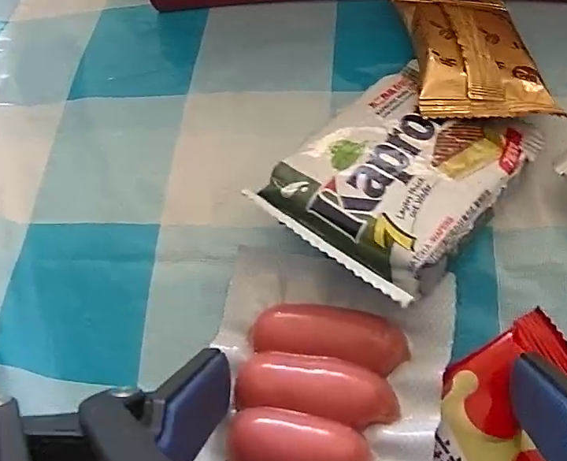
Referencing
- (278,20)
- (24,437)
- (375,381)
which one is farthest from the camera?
(278,20)

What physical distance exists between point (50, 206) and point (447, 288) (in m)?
0.143

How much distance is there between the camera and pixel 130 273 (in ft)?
0.626

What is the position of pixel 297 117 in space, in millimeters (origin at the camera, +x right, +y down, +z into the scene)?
(5, -41, 210)

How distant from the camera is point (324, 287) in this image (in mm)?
177

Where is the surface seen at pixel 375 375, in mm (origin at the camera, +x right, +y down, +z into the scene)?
(24, 39, 151)

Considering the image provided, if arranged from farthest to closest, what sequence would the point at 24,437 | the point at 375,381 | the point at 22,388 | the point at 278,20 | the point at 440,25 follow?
the point at 278,20 > the point at 440,25 > the point at 22,388 > the point at 375,381 > the point at 24,437

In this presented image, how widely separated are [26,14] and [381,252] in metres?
0.222

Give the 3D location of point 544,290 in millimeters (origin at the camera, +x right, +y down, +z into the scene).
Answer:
(80, 19, 168)

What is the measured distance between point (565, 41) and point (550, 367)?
0.153 m

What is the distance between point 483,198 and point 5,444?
13.9 cm

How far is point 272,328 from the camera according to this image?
161 millimetres

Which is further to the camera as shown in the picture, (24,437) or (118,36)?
(118,36)

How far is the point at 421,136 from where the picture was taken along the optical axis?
176mm

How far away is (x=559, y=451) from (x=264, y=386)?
0.254ft

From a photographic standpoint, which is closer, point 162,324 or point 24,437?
point 24,437

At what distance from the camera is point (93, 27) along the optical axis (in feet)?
0.818

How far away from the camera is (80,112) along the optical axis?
0.226 m

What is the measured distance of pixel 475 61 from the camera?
19.0cm

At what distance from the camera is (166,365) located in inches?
6.92

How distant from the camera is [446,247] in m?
0.156

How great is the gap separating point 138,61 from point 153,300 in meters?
0.107

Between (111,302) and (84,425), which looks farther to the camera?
(111,302)
